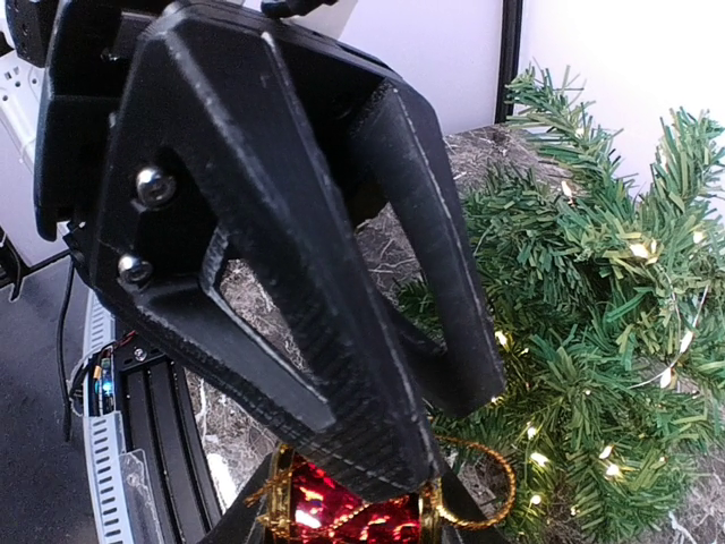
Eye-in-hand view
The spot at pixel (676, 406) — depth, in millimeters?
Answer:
~106 mm
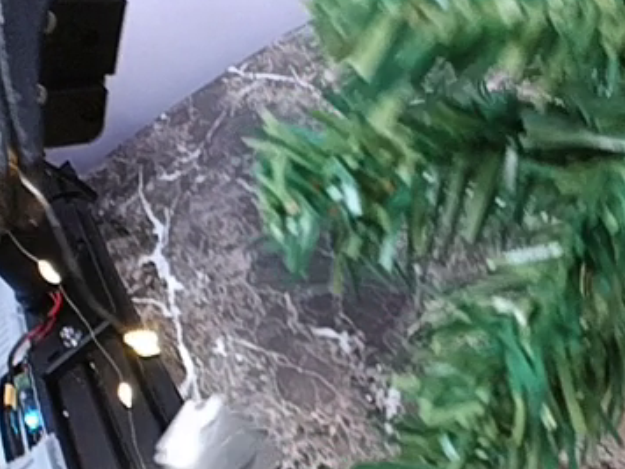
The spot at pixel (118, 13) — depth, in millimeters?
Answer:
~179 mm
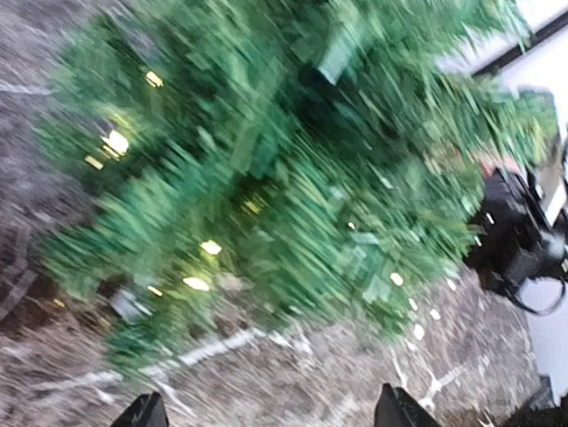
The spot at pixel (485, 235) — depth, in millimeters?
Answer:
~268 mm
